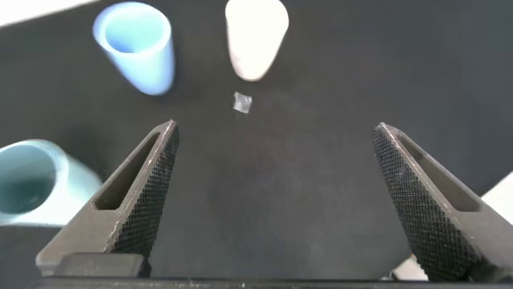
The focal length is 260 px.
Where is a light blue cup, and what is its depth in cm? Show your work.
Position in the image: (132, 26)
Edge pixels: (116, 65), (169, 23)
Size in pixels = √((169 - 116)² + (65 - 23)²) = 68 px
True size ≈ 8.1 cm
Depth = focal length × true size / size in pixels = 260 × 8.1 / 68 = 31.0 cm
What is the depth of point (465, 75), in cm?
46.2
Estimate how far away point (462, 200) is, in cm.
8.1
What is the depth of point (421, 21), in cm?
50.1
